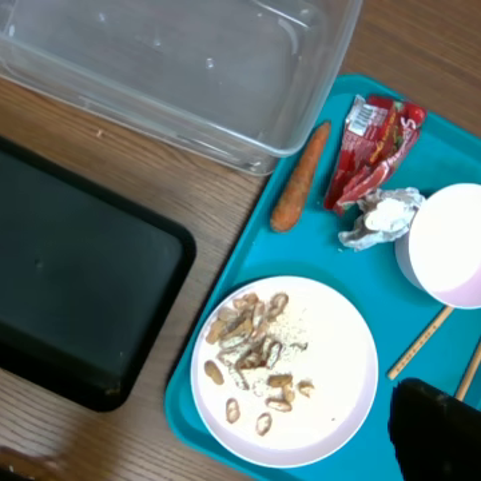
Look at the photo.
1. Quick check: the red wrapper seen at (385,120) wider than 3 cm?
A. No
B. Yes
B
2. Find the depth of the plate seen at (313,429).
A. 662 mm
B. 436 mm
B
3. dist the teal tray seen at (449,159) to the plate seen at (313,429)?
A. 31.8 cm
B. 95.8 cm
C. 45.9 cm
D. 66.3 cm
A
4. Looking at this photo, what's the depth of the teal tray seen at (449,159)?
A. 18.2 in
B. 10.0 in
A
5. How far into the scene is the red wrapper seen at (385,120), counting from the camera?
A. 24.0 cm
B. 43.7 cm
B
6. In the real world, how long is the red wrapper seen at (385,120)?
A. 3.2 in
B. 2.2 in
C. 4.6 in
C
